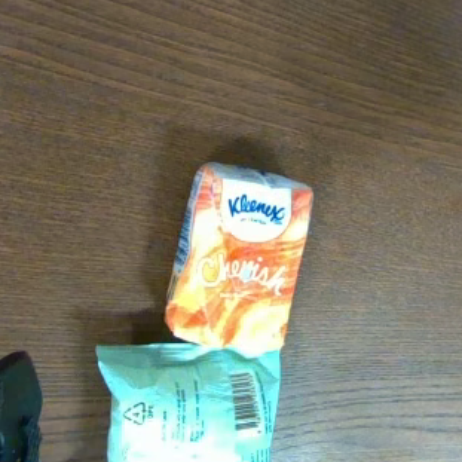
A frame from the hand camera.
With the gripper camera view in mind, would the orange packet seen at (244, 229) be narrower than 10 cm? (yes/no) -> yes
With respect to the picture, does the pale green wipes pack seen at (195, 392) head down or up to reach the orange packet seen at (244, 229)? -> up
